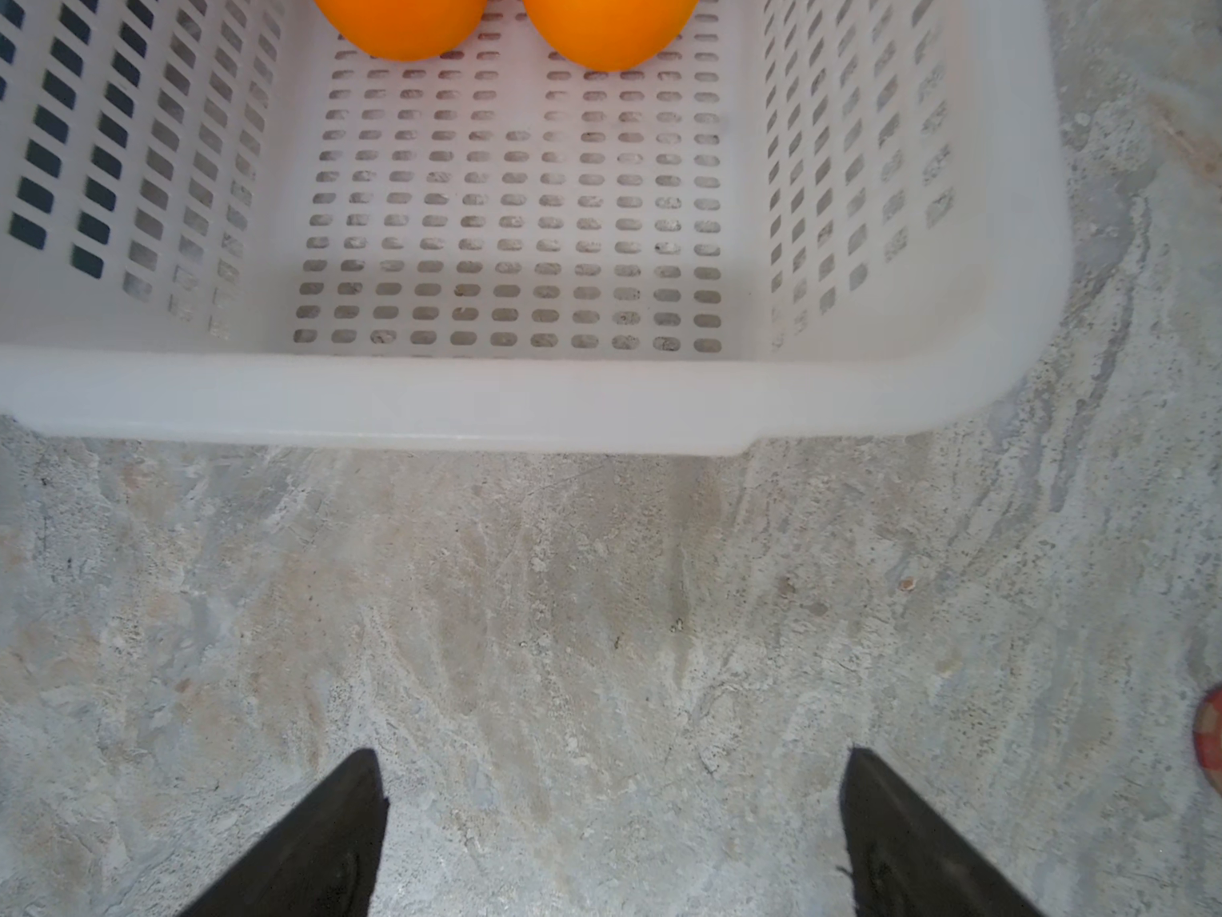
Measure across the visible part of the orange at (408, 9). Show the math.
Physical span ~ 6.1 cm
Edges: (321, 9), (484, 9)
Span in the image = 484 - 321 = 163 px
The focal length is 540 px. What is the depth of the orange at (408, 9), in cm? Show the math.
Distance = focal length * physical span / span in the image = 540 * 6.1 / 163 = 20.2 cm
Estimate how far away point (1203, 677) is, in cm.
19.1
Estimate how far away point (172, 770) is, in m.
0.19
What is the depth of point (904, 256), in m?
0.14
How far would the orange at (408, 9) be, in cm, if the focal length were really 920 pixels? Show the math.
Distance = focal length * physical span / span in the image = 920 * 6.1 / 163 = 34.4 cm
